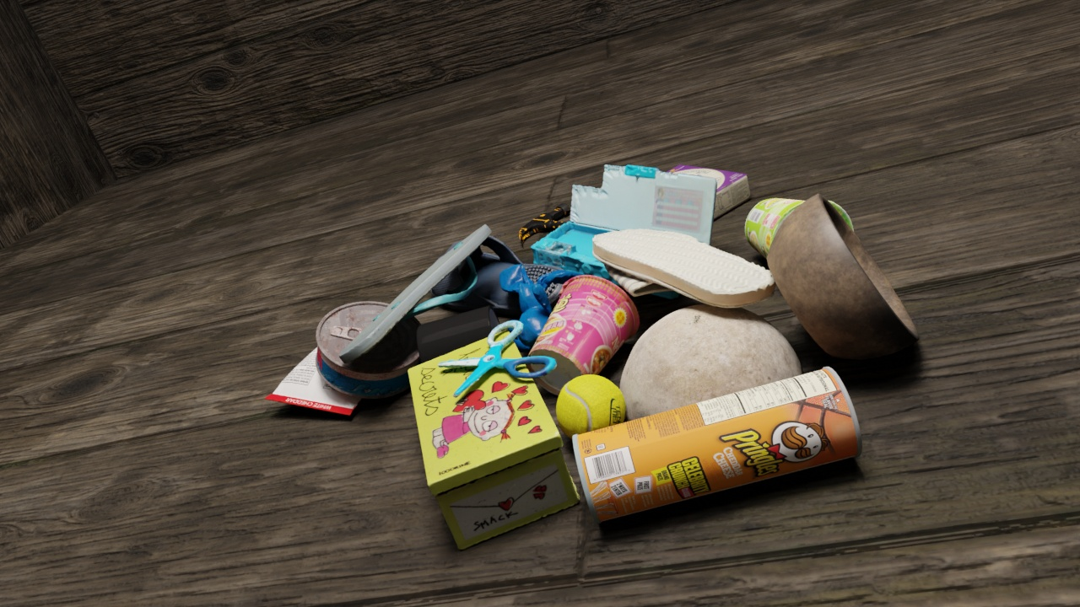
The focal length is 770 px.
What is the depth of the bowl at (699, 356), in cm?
74.4
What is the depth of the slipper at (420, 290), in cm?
94.5
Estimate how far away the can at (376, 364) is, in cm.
94.4
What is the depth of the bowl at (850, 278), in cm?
72.5
